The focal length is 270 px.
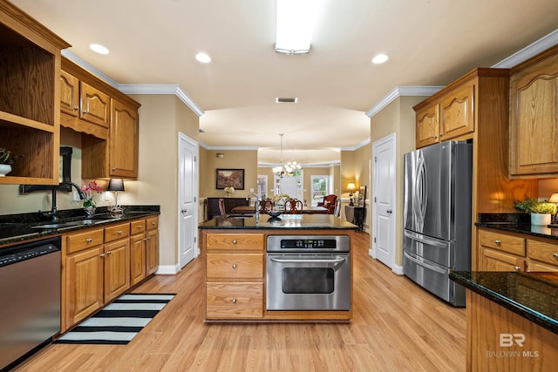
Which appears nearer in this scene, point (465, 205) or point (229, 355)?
point (229, 355)

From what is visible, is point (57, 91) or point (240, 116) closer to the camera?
point (57, 91)

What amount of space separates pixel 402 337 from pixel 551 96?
245 cm

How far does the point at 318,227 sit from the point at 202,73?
246cm

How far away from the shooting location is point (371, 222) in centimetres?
488

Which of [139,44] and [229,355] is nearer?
[229,355]

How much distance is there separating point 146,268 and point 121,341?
1.39 m

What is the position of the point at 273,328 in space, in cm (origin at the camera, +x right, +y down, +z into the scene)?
(-5, 123, 232)

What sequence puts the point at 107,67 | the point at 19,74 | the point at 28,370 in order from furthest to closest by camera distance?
the point at 107,67
the point at 19,74
the point at 28,370

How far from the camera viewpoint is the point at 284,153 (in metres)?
11.2

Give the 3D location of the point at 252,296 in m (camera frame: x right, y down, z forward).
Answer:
(-0.23, 0.96, 2.33)

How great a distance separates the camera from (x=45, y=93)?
223 cm

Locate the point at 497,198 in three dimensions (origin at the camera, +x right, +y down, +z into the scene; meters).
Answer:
(2.24, 0.12, 2.74)

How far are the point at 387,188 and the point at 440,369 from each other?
278 centimetres

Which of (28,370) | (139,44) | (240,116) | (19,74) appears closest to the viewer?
(28,370)

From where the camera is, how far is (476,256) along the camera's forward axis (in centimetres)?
272

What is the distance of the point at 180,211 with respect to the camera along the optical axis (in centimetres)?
391

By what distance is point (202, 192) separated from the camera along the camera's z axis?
336 inches

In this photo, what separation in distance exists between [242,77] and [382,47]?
172cm

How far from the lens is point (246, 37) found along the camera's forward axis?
258 cm

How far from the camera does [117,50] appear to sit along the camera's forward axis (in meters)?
2.82

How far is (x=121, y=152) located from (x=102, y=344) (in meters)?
2.25

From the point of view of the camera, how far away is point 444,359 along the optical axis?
75.1 inches
